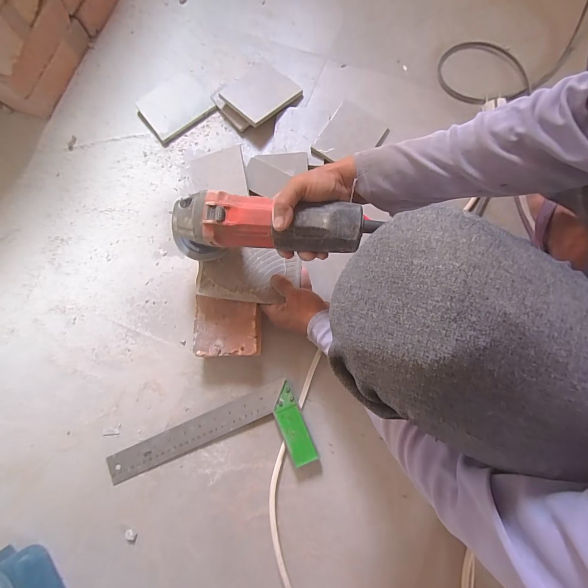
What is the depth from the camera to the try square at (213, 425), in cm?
49.6
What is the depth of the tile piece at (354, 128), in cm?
58.7
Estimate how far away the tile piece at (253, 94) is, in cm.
59.9
